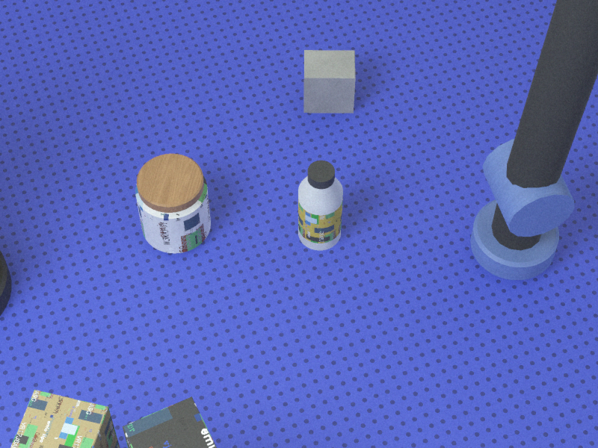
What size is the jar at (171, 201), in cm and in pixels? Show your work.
True size ≈ 11.6 cm
Endpoints: (167, 153), (177, 252)
Apparent size = √((177 - 167)² + (252 - 153)²) = 100 px
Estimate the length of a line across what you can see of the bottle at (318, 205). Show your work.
True size ≈ 4.8 cm
Endpoints: (298, 205), (341, 205)
Apparent size = 341 - 298 = 43 px
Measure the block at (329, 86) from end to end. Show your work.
True size ≈ 7.8 cm
Endpoints: (329, 112), (330, 50)
Apparent size = √((330 - 329)² + (112 - 50)²) = 62 px
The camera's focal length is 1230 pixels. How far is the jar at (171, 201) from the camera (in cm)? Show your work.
Distance from the camera = focal length · true size / apparent size = 1230 · 11.6 / 100 = 142.7 cm
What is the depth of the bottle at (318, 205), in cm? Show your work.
Distance from the camera = focal length · true size / apparent size = 1230 · 4.8 / 43 = 137.3 cm
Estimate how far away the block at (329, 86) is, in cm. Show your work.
Distance from the camera = focal length · true size / apparent size = 1230 · 7.8 / 62 = 154.7 cm
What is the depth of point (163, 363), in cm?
134.5
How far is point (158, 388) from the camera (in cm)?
132.8
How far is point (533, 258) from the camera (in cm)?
138.1
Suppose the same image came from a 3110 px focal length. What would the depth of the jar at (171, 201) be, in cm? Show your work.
Distance from the camera = focal length · true size / apparent size = 3110 · 11.6 / 100 = 360.8 cm
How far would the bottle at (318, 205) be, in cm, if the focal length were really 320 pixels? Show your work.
Distance from the camera = focal length · true size / apparent size = 320 · 4.8 / 43 = 35.7 cm
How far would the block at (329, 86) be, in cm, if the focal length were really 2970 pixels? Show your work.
Distance from the camera = focal length · true size / apparent size = 2970 · 7.8 / 62 = 373.6 cm
